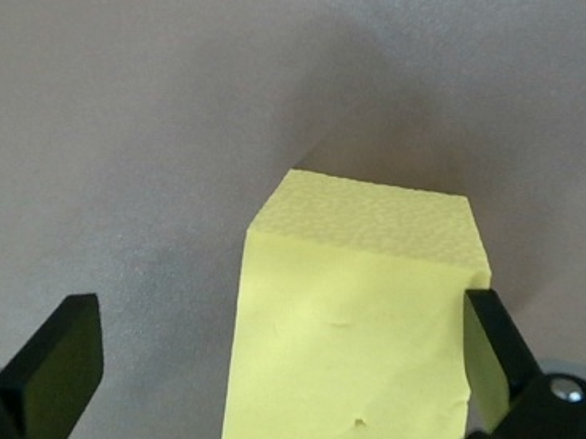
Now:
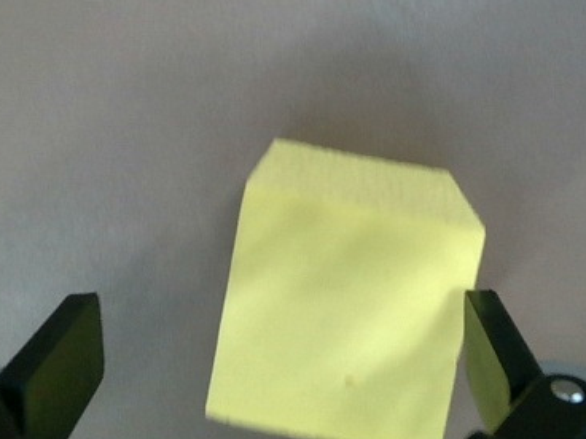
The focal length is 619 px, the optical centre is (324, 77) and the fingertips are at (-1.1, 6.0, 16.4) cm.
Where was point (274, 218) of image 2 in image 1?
[277, 262]
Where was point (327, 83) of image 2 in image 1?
[337, 115]
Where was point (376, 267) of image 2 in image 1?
[382, 310]
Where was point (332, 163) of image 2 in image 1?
[343, 196]
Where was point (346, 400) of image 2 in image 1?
out of view
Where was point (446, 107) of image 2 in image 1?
[460, 133]
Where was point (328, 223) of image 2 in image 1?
[332, 265]
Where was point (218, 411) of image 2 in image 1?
out of view
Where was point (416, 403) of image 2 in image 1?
out of view
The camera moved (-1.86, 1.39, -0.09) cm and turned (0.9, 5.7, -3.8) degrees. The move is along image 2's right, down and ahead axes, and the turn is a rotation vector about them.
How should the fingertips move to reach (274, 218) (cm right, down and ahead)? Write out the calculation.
Match in image 1: (277, 262)
Lens distortion: small
Corrected for the turn = (277, 262) rotated by (-0.9, -5.7, 3.8) degrees = (201, 270)
Parallax in x = 201 − 274 = -73 px
Pixels from centre = 201 − 324 = -123 px
Depth = (focal length × move right − pixels from centre × move ahead) ÷ parallax = (619 × (-1.86) − (-123) × (-0.09)) ÷ (-73) = (-1151.34 − 11.07) ÷ (-73) = -1162.41 ÷ (-73) = 15.9 cm
Right of the camera = (x − centre x) × depth ÷ focal length = (274 − 324) × 15.9 ÷ 619 = -1.3 cm
Down from the camera = (y − centre y) × depth ÷ focal length = (218 − 77) × 15.9 ÷ 619 = 3.6 cm
From the fingertips = (right, down, depth) − fingertips = (-1.3, 3.6, 15.9) − (-1.1, 6.0, 16.4) = (-0.2, -2.4, -0.5) cm
Between the fingers? no
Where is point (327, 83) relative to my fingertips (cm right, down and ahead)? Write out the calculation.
Match in image 1: (337, 115)
Lens distortion: small
Corrected for the turn = (337, 115) rotated by (-0.9, -5.7, 3.8) degrees = (272, 124)
Parallax in x = 272 − 327 = -55 px
Pixels from centre = 272 − 324 = -52 px
Depth = (focal length × move right − pixels from centre × move ahead) ÷ parallax = (619 × (-1.86) − (-52) × (-0.09)) ÷ (-55) = (-1151.34 − 4.68) ÷ (-55) = -1156.02 ÷ (-55) = 21.0 cm
Right of the camera = (x − centre x) × depth ÷ focal length = (327 − 324) × 21.0 ÷ 619 = 0.1 cm
Down from the camera = (y − centre y) × depth ÷ focal length = (83 − 77) × 21.0 ÷ 619 = 0.2 cm
From the fingertips = (right, down, depth) − fingertips = (0.1, 0.2, 21.0) − (-1.1, 6.0, 16.4) = (1.2, -5.8, 4.6) cm
Between the fingers? no
